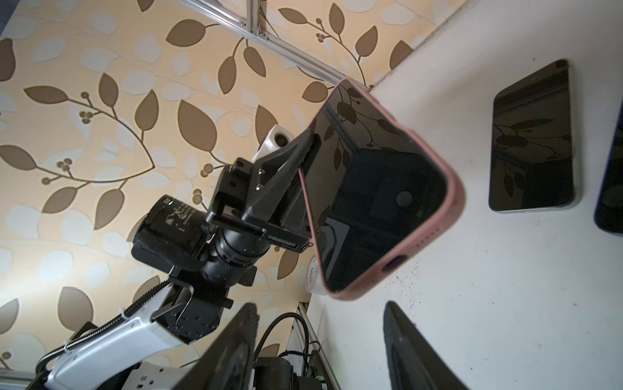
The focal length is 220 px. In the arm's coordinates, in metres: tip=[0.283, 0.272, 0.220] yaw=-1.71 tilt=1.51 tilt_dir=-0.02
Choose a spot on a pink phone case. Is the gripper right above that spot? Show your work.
Pink phone case: pixel (452, 199)
Spot straight below the gripper: (596, 386)
Offset right in the picture ≈ 0.066 m, after correcting for the viewing angle (in raw pixels, the point is left of the landing spot)
Offset up in the picture ≈ 0.008 m
Picture right, in the arm's axes = (cos(yaw), sin(yaw)) = (cos(-1.71), sin(-1.71)) = (-0.139, -0.990)
Picture up, in the arm's axes = (-sin(yaw), cos(yaw)) = (0.990, -0.139)
Move = offset right × picture right + offset up × picture up = 0.066 × (-0.139, -0.990) + 0.008 × (0.990, -0.139) = (-0.001, -0.066) m
Target = tip + move = (0.283, 0.272) + (-0.001, -0.066) = (0.282, 0.206) m
Distance to move = √((-0.001)² + (-0.066)²) = 0.066 m
Lined up (within 0.02 m)? 0.066 ≥ 0.02, so no
